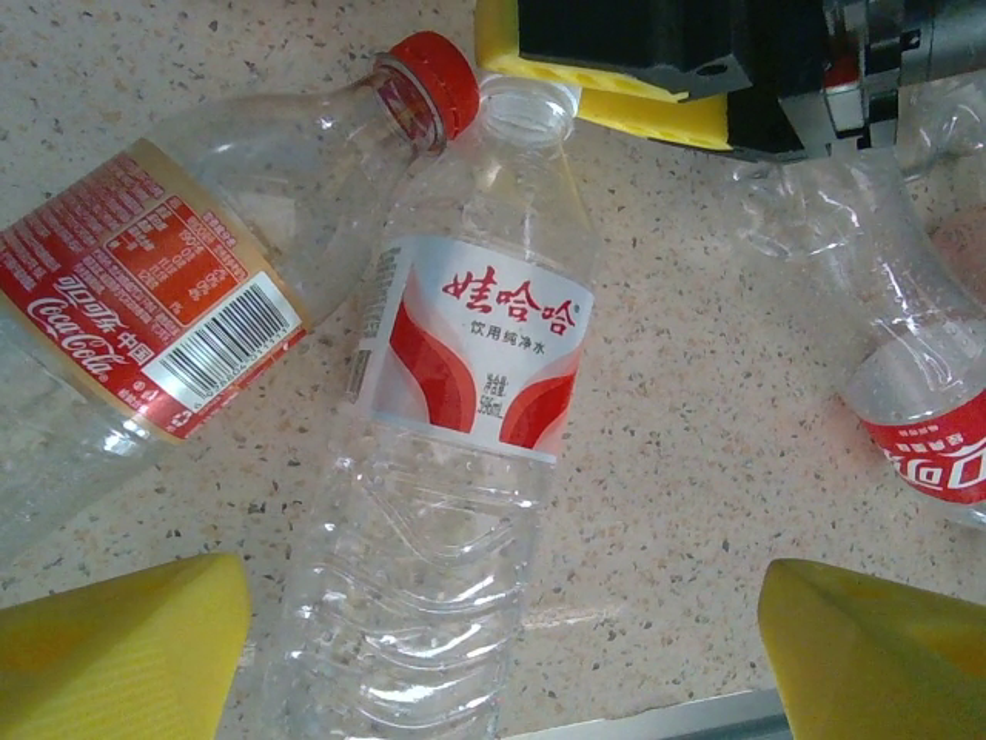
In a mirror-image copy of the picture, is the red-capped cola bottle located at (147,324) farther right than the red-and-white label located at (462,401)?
yes
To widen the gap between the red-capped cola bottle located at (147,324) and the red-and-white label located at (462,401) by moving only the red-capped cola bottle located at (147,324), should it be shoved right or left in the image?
left
